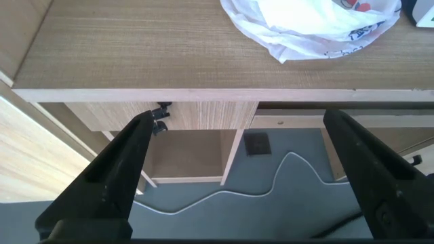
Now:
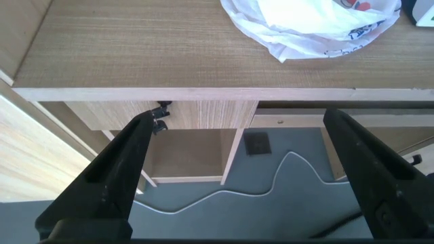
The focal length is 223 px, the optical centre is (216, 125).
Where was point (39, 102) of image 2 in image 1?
[39, 103]
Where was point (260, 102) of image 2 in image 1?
[260, 102]
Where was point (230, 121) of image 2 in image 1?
[230, 122]
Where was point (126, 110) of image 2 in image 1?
[126, 110]
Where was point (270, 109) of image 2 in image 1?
[270, 110]
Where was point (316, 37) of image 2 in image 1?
[316, 38]
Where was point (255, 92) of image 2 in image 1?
[255, 93]
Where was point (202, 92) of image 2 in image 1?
[202, 93]
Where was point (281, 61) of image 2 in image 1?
[281, 62]
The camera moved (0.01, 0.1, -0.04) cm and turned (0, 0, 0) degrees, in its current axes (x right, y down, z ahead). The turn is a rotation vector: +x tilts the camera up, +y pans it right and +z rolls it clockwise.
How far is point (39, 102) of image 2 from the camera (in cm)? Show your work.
In image 1: (39, 103)
Lens distortion: small
Without the rotation = (39, 103) rotated by (0, 0, 0) degrees = (39, 103)
Shift in y = 103 - 102 = 1 px, too small to triangulate
Depth ≈ 29.3 cm
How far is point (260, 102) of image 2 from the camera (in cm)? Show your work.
In image 1: (260, 102)
Lens distortion: small
Without the rotation = (260, 102) rotated by (0, 0, 0) degrees = (260, 102)
Shift in x = 260 - 260 = 0 px, too small to triangulate
Depth ≈ 37.6 cm
